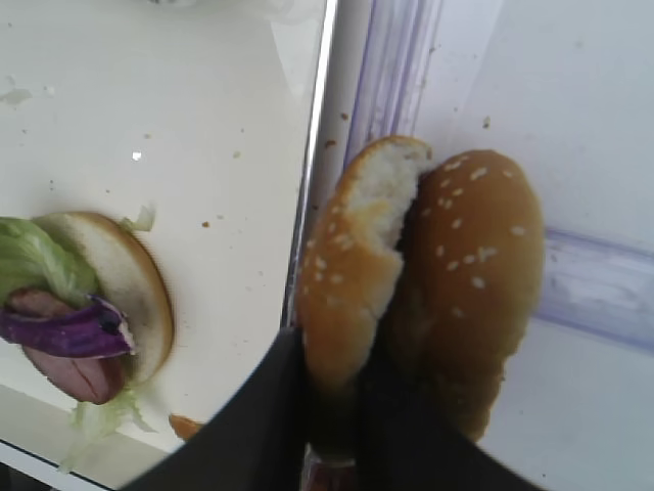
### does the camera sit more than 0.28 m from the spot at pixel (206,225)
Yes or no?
no

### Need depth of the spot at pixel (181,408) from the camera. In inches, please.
around 9.7 in

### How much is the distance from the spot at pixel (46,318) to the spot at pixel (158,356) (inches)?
around 2.1 in

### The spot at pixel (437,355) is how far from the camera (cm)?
around 10.9 cm

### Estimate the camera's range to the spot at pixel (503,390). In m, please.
around 0.193 m

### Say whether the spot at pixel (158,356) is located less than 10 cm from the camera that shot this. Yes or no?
no

